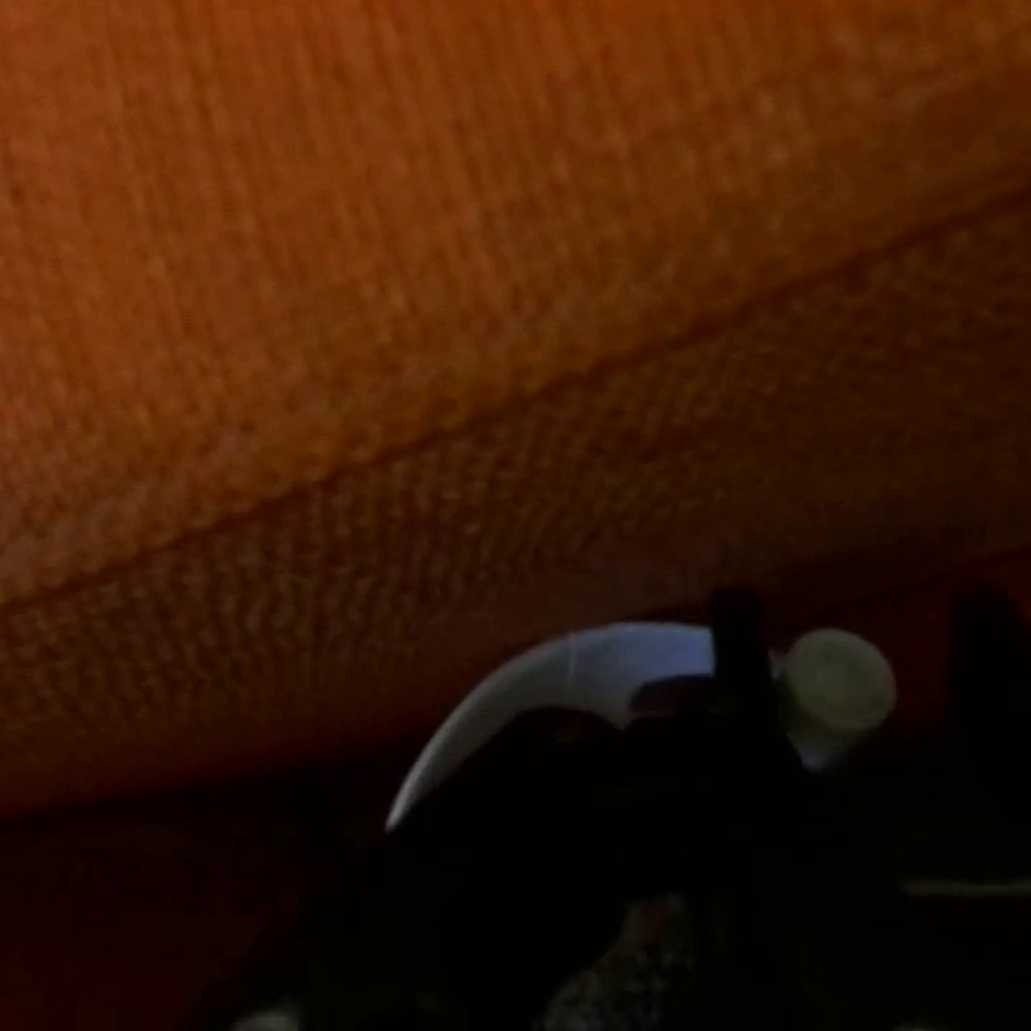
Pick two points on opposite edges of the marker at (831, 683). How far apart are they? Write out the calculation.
Real size ≈ 1.8 cm
Endpoints: (806, 633), (859, 740)
Size in the image = sqrt((859 - 806)^2 + (740 - 633)^2) = 119 px
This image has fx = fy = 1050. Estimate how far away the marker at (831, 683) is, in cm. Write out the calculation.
Distance = focal length * real size / size in the image = 1050 * 1.8 / 119 = 15.9 cm
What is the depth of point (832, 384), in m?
0.099
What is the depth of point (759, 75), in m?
0.077
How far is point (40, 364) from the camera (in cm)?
9.4
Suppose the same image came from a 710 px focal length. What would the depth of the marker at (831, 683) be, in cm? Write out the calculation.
Distance = focal length * real size / size in the image = 710 * 1.8 / 119 = 10.7 cm
